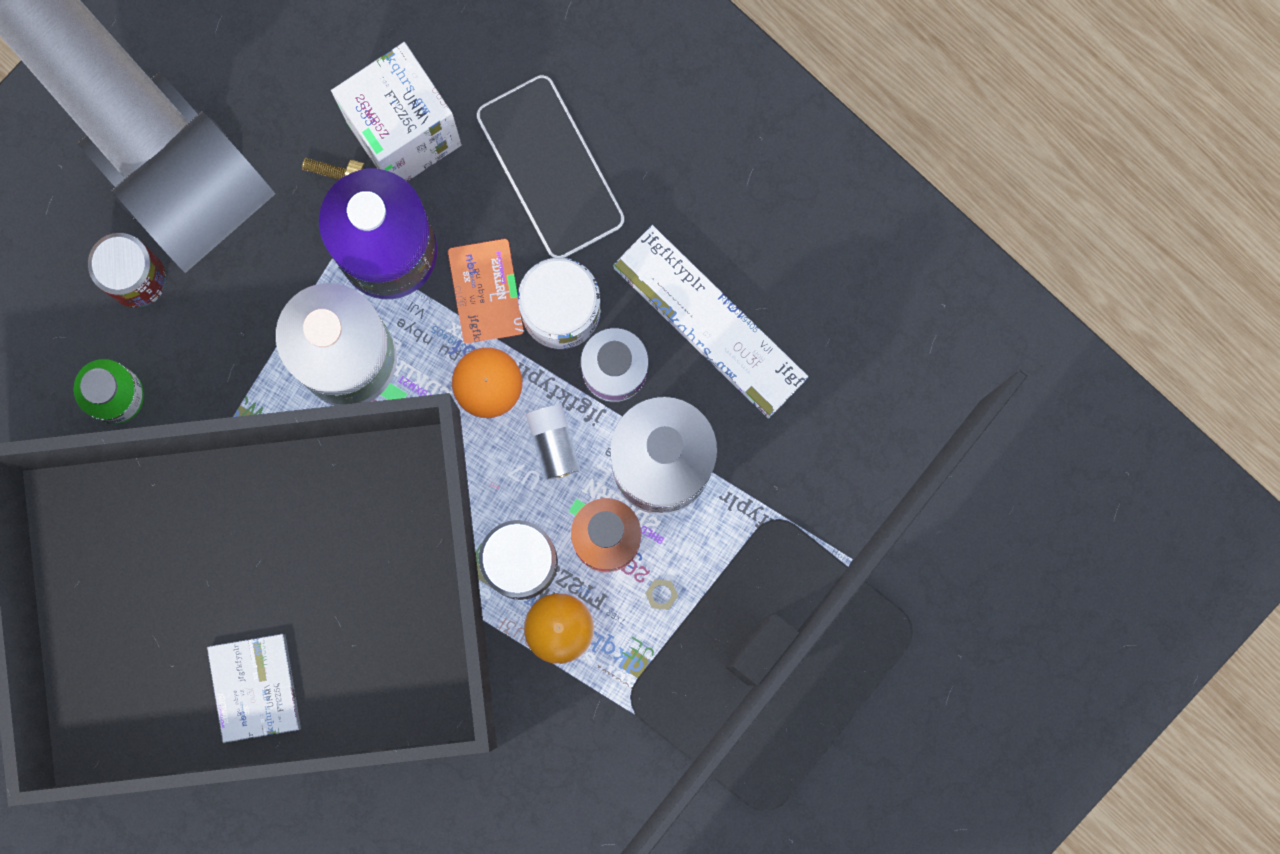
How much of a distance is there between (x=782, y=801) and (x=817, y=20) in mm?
1216

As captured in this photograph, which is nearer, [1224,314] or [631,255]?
[631,255]

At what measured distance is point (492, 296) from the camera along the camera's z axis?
364.2 centimetres

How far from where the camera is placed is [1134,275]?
452.2 cm

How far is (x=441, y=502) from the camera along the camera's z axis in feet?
11.902

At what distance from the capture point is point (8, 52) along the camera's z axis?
14.868ft

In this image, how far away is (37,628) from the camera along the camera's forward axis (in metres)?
3.608

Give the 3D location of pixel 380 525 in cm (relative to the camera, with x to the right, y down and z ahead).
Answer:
(-22.9, 8.7, 362.6)

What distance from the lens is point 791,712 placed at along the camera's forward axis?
11.846ft

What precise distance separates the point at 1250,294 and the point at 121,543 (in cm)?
146.4

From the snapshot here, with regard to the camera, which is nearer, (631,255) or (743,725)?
(743,725)

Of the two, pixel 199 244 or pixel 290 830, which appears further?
pixel 290 830

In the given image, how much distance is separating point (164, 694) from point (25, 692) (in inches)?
6.37

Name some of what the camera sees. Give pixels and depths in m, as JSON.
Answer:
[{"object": "bolt", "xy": [331, 169], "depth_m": 3.632}, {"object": "box", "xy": [710, 321], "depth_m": 3.608}]

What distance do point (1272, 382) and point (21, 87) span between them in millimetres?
1536

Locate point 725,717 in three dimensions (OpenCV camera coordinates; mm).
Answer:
(75, 255, 3610)

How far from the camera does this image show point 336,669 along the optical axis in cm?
361.8

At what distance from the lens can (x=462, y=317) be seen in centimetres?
364.0
